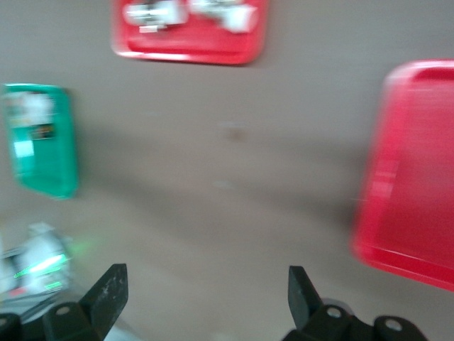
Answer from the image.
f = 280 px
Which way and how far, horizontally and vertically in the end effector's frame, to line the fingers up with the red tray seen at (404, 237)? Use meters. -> Right 0.312 m and down 0.086 m.
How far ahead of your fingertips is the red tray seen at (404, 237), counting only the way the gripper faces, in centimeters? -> About 28.7 cm.
